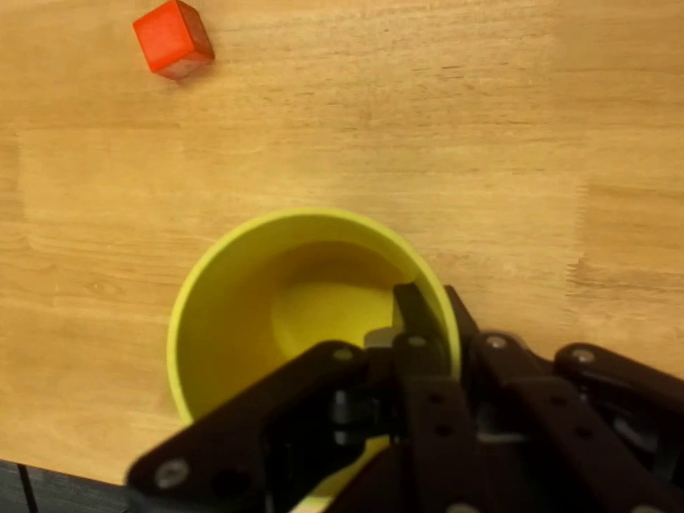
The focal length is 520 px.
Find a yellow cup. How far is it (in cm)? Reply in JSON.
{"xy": [226, 335], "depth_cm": 18.2}
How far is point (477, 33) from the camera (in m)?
0.318
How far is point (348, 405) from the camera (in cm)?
11.9
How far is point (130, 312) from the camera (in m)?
0.421
